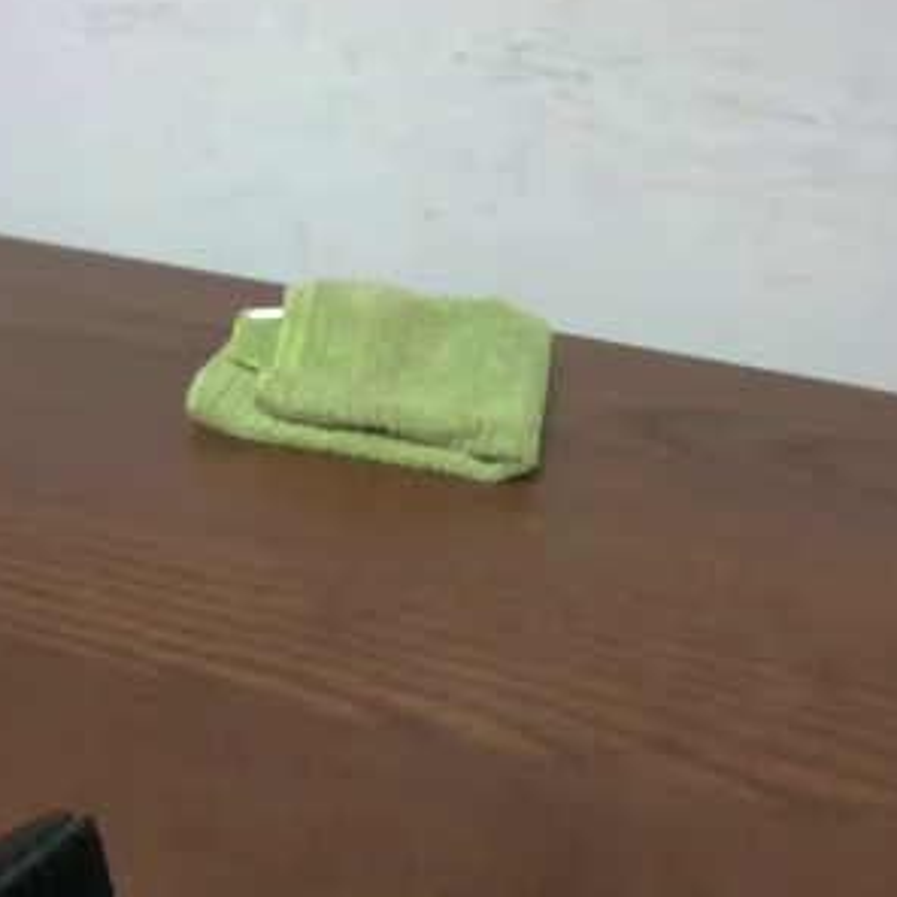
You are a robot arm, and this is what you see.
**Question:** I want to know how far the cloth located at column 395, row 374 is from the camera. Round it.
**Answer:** About 48 cm

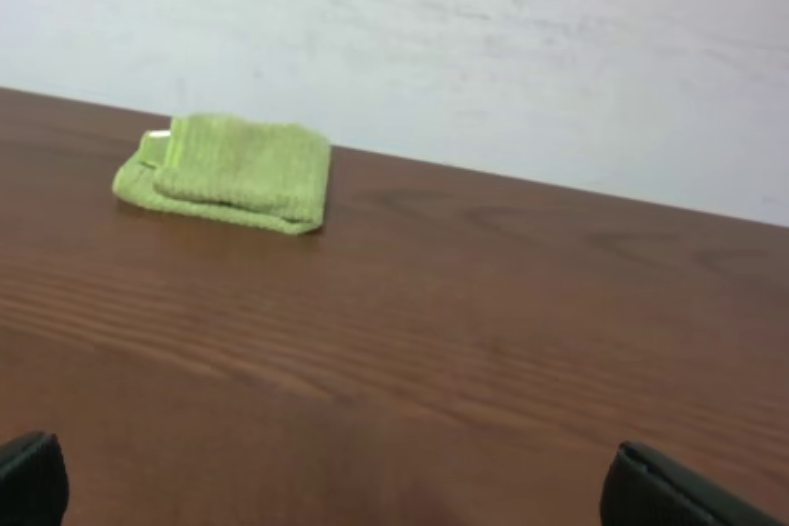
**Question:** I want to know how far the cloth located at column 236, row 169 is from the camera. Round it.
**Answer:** About 48 cm

